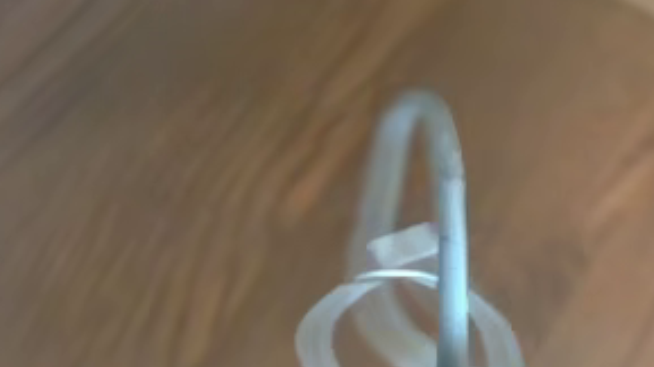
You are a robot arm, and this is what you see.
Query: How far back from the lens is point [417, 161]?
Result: 50.9cm.
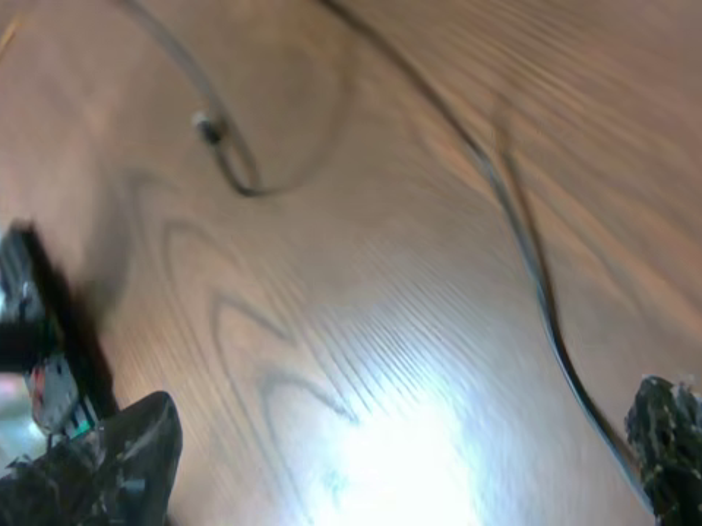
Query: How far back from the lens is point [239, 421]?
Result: 40.5cm.
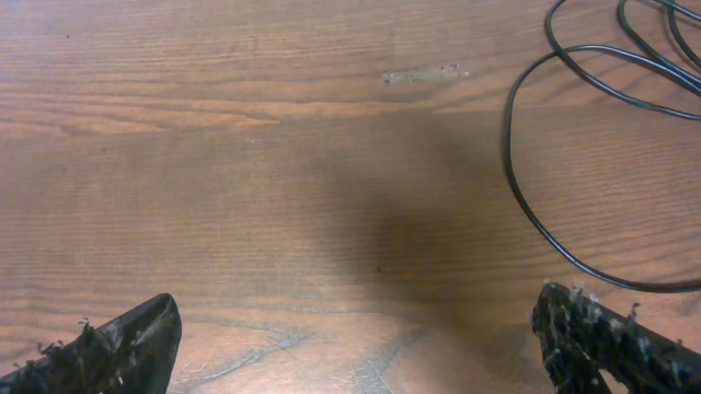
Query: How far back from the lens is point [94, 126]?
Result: 33.4cm.
